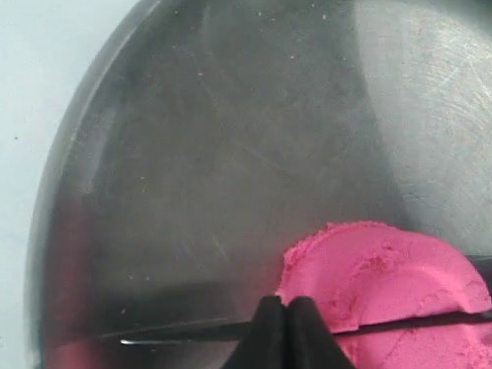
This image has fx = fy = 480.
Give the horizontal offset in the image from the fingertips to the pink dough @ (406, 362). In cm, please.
3.3 right
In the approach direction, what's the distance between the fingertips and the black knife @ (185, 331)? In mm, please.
20
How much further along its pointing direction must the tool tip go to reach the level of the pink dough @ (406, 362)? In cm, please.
1.2
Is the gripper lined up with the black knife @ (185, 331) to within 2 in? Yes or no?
Yes.
